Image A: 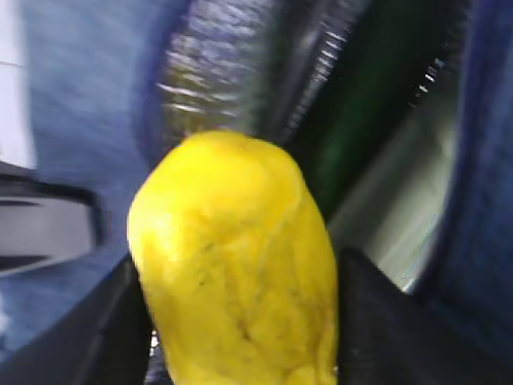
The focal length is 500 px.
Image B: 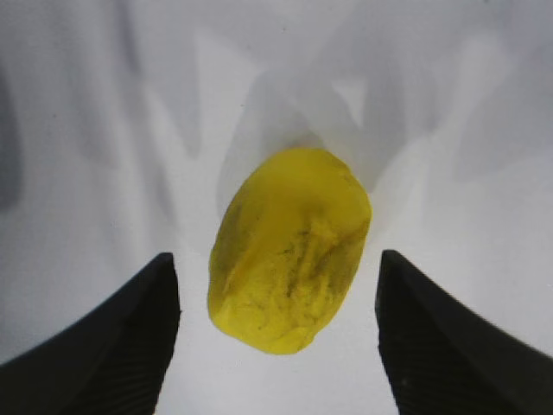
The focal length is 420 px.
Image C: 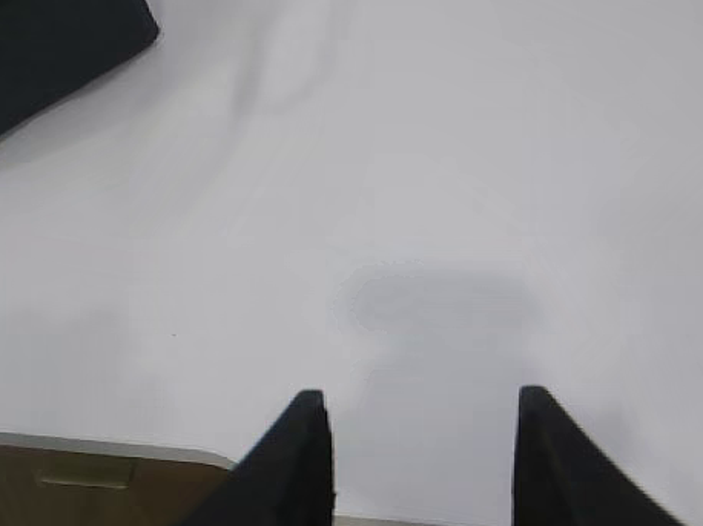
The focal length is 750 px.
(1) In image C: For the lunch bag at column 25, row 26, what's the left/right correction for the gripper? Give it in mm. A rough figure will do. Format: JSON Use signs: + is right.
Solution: {"right_mm": -213}
